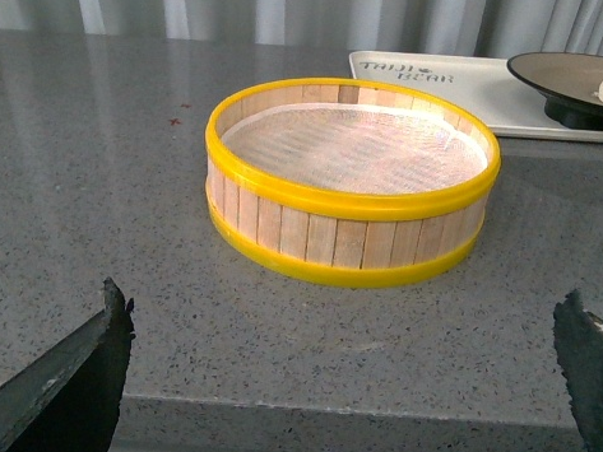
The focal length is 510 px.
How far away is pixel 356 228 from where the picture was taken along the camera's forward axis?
0.988 ft

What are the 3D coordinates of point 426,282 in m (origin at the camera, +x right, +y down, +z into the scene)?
(0.082, 0.037, 0.336)

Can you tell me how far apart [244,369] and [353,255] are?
0.096 meters

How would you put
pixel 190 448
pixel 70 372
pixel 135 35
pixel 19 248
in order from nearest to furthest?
pixel 70 372, pixel 190 448, pixel 19 248, pixel 135 35

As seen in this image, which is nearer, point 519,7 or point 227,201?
point 227,201

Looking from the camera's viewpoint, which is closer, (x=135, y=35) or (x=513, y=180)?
(x=513, y=180)

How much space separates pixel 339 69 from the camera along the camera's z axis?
0.729 meters

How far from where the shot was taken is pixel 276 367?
27.1 cm

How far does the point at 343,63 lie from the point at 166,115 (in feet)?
1.043

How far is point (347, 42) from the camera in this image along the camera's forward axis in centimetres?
82.5

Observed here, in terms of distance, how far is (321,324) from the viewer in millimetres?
299

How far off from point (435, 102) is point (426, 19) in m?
0.431

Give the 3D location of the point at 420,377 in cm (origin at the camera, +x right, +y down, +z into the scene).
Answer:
(6.3, 8.0, 27.1)

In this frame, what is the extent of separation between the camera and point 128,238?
35.8 cm

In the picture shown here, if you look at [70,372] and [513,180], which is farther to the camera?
[513,180]

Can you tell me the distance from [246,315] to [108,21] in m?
0.683

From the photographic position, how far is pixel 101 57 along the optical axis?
0.715 meters

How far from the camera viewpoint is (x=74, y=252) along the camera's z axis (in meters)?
0.341

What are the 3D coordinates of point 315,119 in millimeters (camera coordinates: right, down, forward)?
(13, -99, 468)

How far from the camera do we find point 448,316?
0.311 meters

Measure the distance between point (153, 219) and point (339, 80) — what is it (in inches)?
8.50

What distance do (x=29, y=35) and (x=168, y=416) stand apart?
771 millimetres

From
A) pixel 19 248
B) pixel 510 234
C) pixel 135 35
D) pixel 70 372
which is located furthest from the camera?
pixel 135 35
